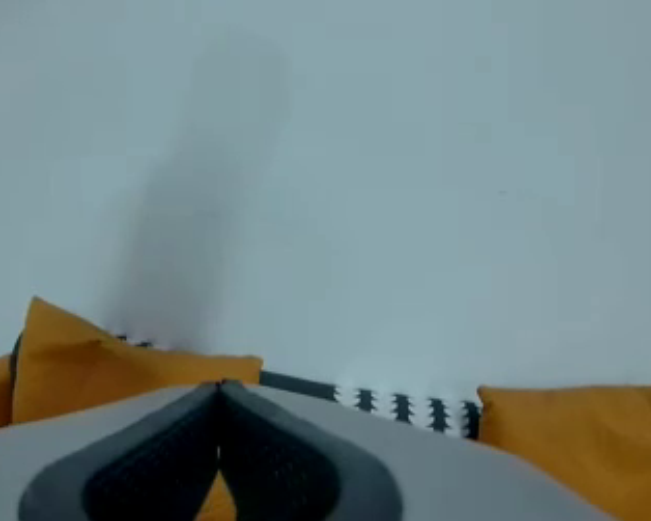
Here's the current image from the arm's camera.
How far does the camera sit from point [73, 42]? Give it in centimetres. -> About 46.3 cm
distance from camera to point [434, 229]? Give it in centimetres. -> About 52.5 cm
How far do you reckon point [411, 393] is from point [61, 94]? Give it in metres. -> About 0.984 m
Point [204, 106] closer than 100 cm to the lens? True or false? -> True
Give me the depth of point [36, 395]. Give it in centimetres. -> About 39.2 cm
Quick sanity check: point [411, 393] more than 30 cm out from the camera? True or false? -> True
